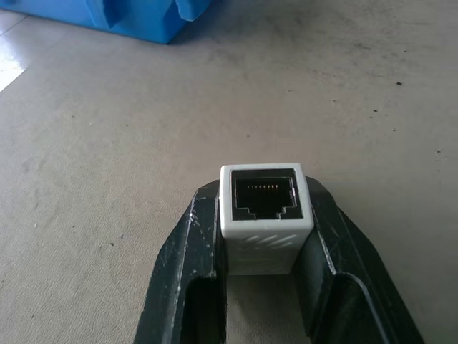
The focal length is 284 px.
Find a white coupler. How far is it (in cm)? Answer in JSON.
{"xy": [267, 234], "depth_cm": 6.5}
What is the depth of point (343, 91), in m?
0.134
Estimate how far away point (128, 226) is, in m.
0.096
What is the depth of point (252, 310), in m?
0.080
